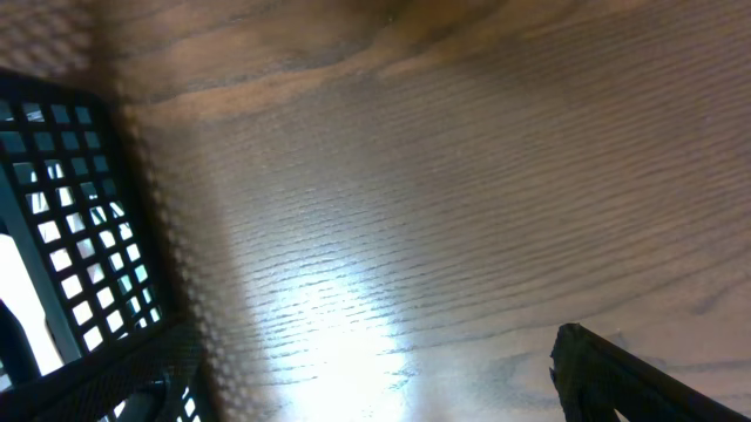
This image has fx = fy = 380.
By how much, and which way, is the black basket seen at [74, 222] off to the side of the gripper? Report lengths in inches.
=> About 5.2 in to the left, I think.
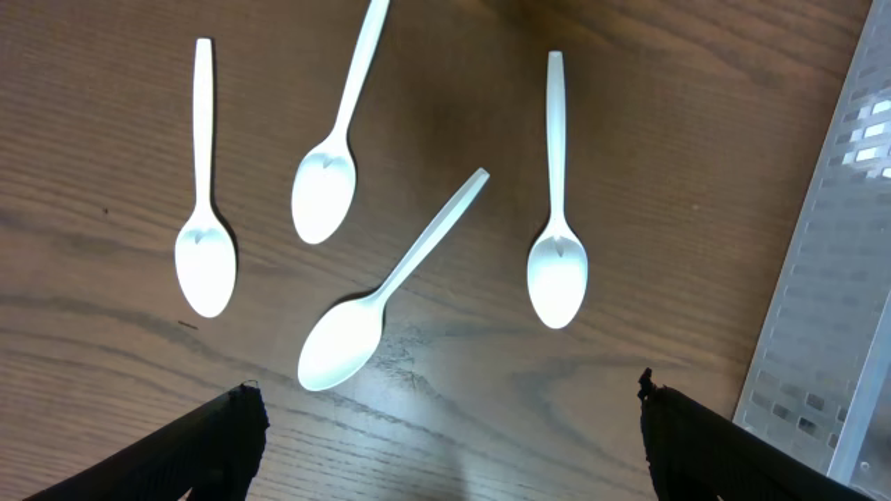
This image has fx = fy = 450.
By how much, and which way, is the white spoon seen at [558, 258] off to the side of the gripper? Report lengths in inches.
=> About 2.7 in to the right, I think.
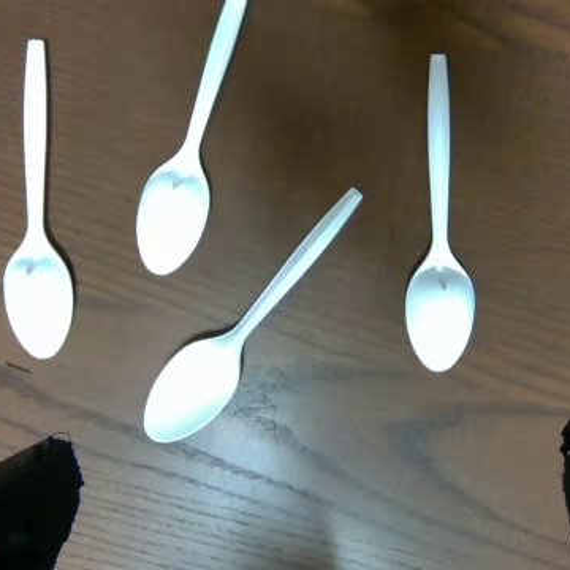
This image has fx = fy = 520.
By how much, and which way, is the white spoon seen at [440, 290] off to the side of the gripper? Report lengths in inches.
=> About 2.7 in to the right, I think.
